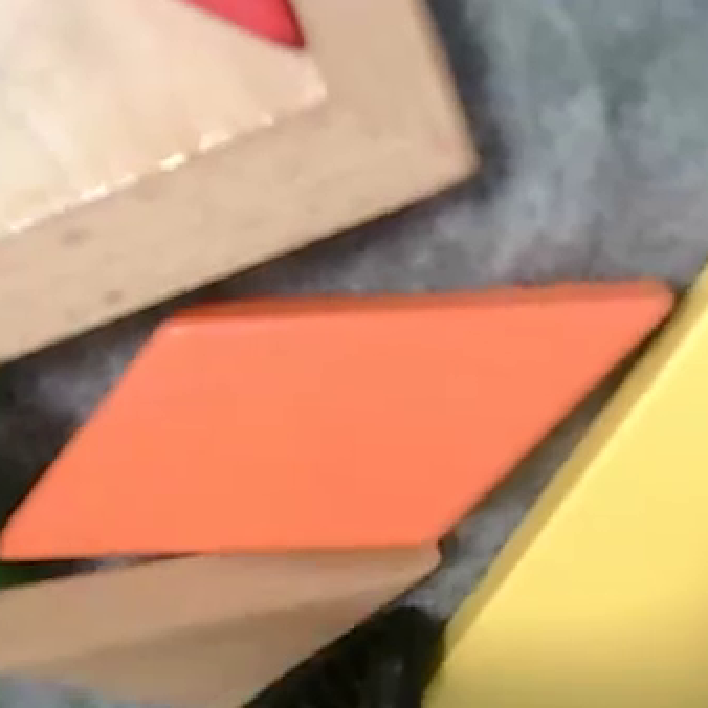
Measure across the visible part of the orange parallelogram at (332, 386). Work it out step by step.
Real span ≈ 2.6 cm
Edges: (328, 295), (341, 546)
Apparent span = √((341 - 328)² + (546 - 295)²) = 251 px
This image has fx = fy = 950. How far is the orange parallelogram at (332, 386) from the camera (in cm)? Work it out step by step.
Distance from the camera = focal length · real span / apparent span = 950 · 2.6 / 251 = 9.8 cm
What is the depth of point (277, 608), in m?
0.103
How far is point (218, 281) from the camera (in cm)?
9.4
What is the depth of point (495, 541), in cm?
10.8
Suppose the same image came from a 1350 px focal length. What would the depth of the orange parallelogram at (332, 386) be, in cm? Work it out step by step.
Distance from the camera = focal length · real span / apparent span = 1350 · 2.6 / 251 = 14.0 cm
